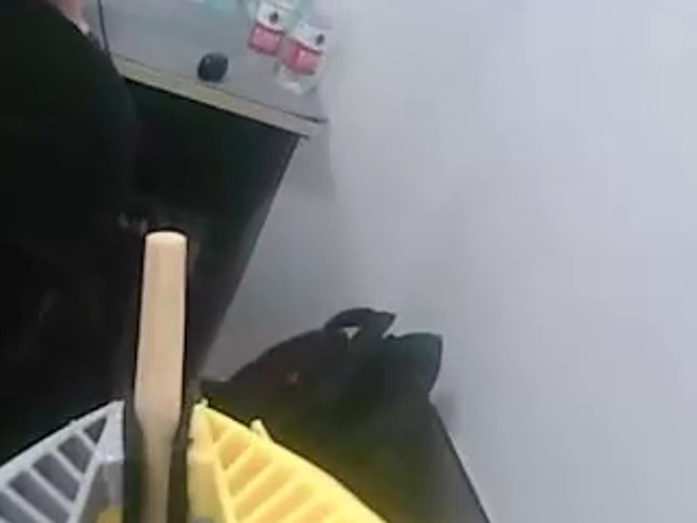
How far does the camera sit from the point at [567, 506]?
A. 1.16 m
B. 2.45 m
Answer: A.
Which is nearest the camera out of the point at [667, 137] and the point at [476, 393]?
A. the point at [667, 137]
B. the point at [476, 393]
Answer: A.
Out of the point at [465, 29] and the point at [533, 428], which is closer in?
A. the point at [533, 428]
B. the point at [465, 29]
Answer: A.
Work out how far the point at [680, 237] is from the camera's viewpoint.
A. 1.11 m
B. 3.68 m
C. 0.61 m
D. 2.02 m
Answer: A.
